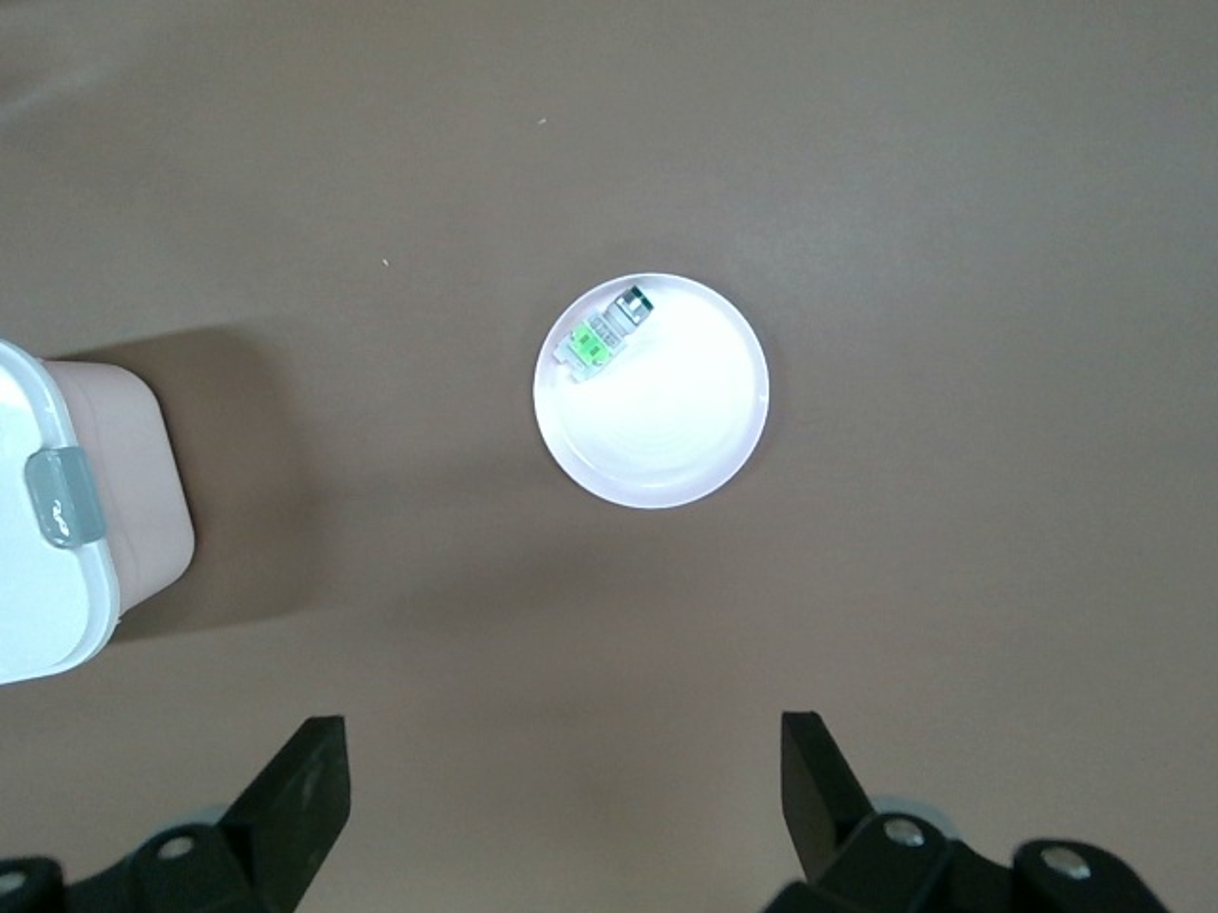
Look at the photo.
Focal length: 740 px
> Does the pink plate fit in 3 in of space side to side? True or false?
false
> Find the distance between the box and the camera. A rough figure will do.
Depth: 19 in.
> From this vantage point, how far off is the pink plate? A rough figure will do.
I'd say 24 in.
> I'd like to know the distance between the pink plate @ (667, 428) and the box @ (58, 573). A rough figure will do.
Around 17 in.
